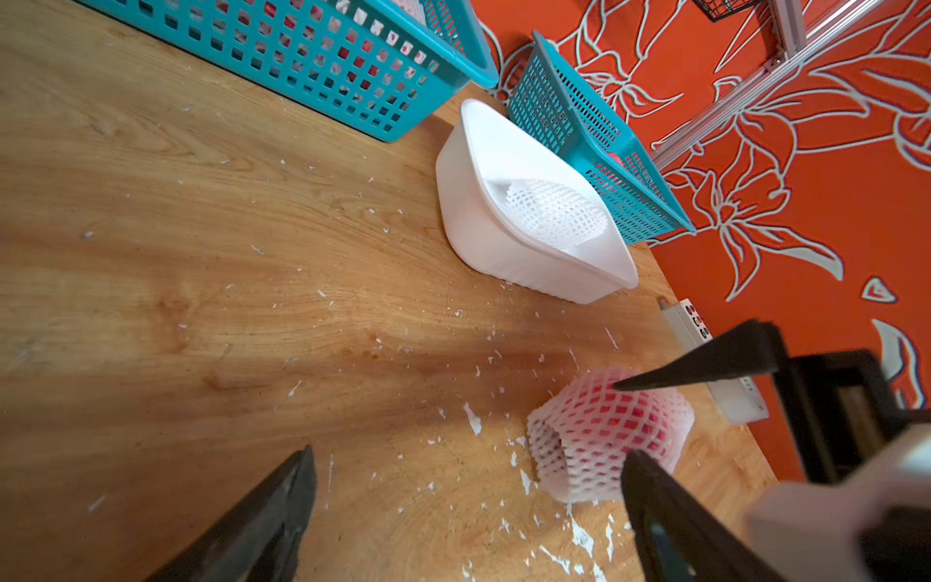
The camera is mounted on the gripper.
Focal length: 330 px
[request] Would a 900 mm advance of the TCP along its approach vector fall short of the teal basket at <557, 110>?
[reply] no
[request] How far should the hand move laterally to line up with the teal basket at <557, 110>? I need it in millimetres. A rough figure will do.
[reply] Maybe 113 mm to the right.
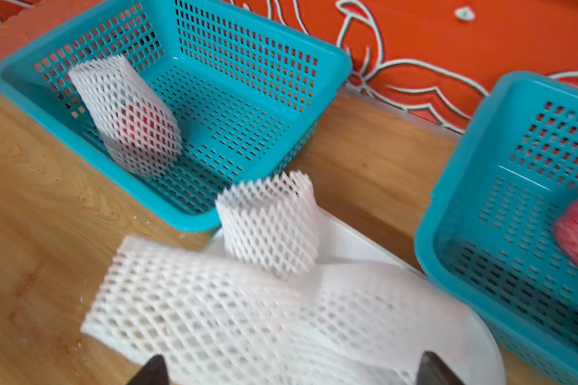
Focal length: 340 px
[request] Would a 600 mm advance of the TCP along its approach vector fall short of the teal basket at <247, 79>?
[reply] no
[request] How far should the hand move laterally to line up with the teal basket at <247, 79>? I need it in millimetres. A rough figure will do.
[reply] Maybe 75 mm to the left.
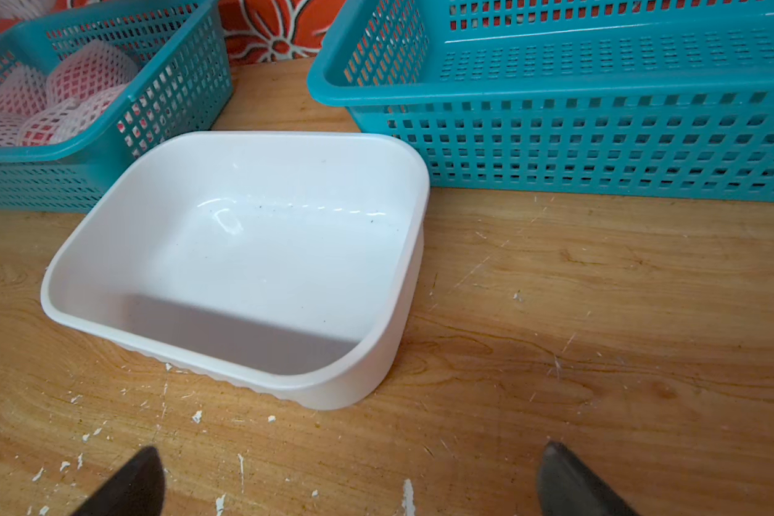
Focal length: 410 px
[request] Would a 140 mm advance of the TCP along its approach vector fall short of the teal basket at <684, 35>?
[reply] yes
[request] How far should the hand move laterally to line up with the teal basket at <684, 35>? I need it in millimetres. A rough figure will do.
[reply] Maybe 285 mm to the right.
